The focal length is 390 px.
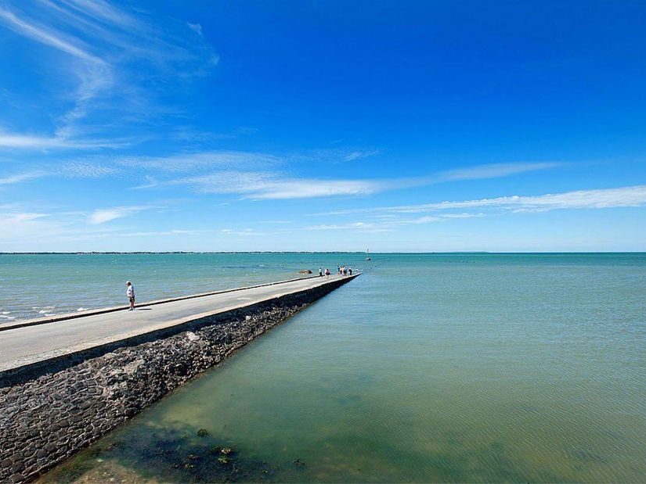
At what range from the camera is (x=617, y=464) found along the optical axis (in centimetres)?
678

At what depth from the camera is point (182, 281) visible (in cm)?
4714

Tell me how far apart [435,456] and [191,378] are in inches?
286

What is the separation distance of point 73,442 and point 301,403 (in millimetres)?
4728

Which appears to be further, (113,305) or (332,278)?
(332,278)

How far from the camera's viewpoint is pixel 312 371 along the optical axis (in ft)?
39.0

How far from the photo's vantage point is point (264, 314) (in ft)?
64.3

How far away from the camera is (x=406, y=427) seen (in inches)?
319

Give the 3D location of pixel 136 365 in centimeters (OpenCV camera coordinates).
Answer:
(-484, 322, 985)

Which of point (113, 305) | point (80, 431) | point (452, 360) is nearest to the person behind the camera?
point (80, 431)

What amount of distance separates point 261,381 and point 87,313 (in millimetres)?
10128

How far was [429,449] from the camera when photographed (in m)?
7.25

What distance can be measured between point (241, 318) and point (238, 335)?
1518 millimetres

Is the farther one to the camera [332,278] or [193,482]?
[332,278]

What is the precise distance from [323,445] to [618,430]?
19.9ft

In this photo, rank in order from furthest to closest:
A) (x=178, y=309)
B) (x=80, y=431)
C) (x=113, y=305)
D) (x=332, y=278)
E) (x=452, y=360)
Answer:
(x=332, y=278)
(x=113, y=305)
(x=178, y=309)
(x=452, y=360)
(x=80, y=431)

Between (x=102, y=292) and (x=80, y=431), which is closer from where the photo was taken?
(x=80, y=431)

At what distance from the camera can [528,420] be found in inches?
334

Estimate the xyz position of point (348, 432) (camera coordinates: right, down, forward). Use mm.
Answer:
(513, 3879, 7814)

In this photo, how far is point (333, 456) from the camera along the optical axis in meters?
6.92

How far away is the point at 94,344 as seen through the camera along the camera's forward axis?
380 inches

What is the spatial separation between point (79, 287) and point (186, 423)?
38308 millimetres

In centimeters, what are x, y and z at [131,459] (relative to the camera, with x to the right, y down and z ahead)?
(-338, 385, 669)
